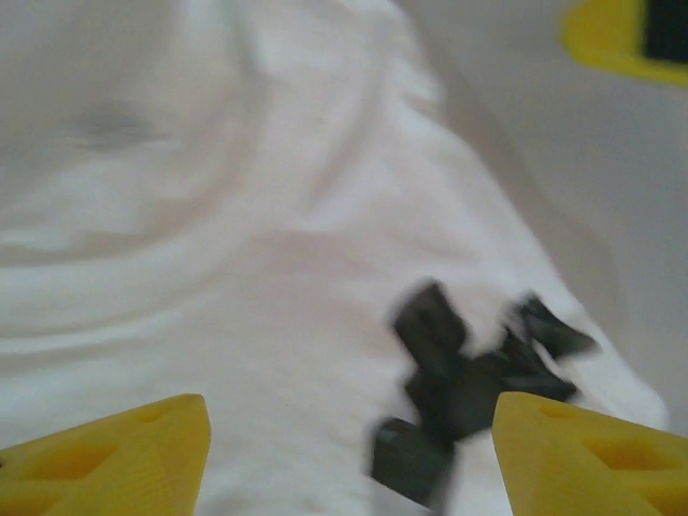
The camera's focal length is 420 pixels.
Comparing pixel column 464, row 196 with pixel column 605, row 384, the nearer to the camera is pixel column 464, row 196.
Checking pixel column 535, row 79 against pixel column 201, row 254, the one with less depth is pixel column 201, row 254.
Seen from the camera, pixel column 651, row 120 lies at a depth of 14 in.
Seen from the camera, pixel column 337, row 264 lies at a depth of 8 in.
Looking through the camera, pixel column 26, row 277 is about 6 in away.
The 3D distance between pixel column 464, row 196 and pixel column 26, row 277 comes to 8 in.
